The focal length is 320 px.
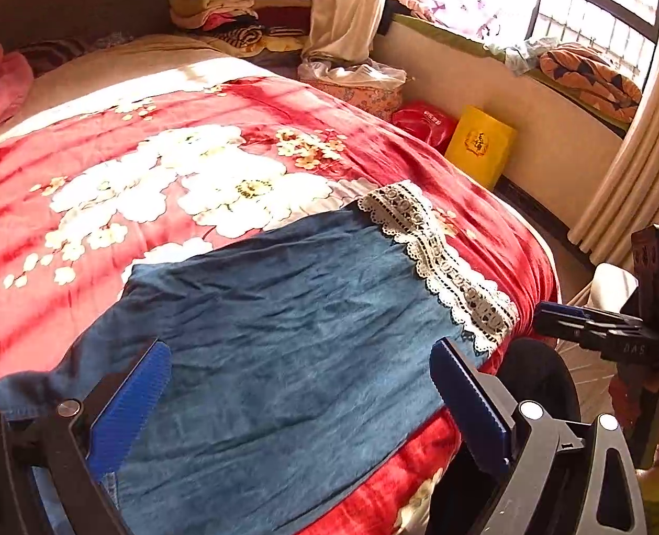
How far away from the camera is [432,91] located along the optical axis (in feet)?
4.973

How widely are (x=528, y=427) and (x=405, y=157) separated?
461 mm

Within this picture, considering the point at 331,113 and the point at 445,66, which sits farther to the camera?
the point at 445,66

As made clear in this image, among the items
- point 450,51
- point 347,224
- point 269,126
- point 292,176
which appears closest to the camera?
point 347,224

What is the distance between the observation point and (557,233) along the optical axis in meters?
1.291

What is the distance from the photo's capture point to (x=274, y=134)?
0.457 meters

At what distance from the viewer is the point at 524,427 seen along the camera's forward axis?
66mm

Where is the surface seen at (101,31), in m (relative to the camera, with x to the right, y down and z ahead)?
(-1.226, -1.313, 1.077)

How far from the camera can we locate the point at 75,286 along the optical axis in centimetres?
22.5

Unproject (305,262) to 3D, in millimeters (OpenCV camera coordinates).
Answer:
(-20, -4, 272)

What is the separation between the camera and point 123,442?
0.220 ft

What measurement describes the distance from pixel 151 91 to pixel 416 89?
146.7 cm

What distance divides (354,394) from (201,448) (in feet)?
0.364

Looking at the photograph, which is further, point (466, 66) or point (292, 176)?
point (466, 66)

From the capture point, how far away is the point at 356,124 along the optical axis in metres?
0.522

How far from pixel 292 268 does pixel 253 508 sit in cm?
18.5

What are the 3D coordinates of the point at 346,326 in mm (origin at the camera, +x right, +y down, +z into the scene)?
(13, 45, 246)

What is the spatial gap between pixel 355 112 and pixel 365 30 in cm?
125.9

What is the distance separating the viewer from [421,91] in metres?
1.554

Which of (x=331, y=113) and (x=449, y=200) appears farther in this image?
(x=331, y=113)

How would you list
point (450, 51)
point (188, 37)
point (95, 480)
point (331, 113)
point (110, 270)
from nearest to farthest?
1. point (95, 480)
2. point (110, 270)
3. point (331, 113)
4. point (188, 37)
5. point (450, 51)

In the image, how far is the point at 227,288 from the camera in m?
0.235

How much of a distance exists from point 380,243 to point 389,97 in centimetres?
135.5
